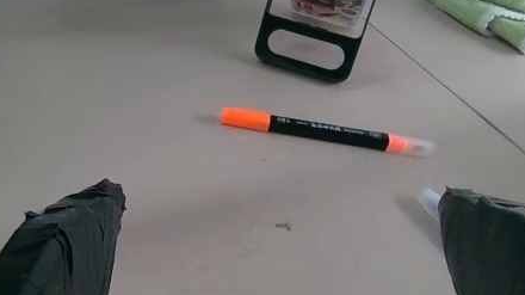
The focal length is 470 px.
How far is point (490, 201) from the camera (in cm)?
8.7
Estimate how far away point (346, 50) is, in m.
0.35
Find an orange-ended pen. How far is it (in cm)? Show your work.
Position in the image: (254, 120)
Opposite edges: (222, 114), (433, 150)
Size in the image = √((433 − 222)² + (150 − 114)²) = 214 px
Physical size ≈ 14.1 cm
Depth = focal length × physical size / size in the image = 470 × 14.1 / 214 = 31.0 cm
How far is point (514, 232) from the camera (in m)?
0.08
